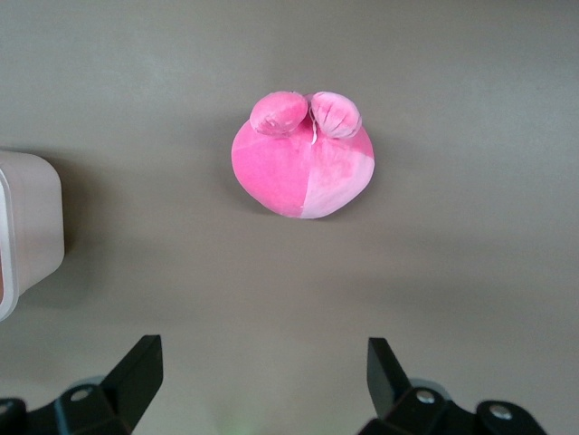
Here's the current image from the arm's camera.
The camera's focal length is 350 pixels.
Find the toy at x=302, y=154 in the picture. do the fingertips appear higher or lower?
lower
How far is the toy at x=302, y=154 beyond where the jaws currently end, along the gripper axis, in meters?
about 0.231 m
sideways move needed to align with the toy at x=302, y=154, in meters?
right: 0.025 m
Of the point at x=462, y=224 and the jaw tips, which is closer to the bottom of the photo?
the jaw tips
